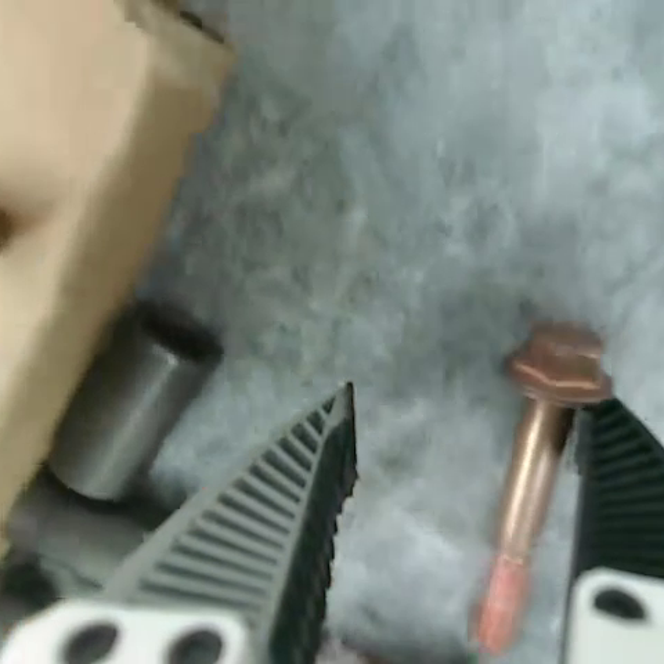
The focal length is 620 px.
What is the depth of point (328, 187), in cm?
11.8
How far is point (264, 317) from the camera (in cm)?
12.8
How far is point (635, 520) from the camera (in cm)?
9.0
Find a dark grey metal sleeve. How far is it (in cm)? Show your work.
Location: (157, 360)
Opposite edges: (88, 376), (170, 429)
Apparent size = sqrt((170 - 88)^2 + (429 - 376)^2) = 98 px
Actual size ≈ 2.0 cm
Distance from the camera = focal length * actual size / apparent size = 620 * 2.0 / 98 = 12.7 cm
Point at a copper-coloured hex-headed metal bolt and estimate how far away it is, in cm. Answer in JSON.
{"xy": [559, 376], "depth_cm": 11.3}
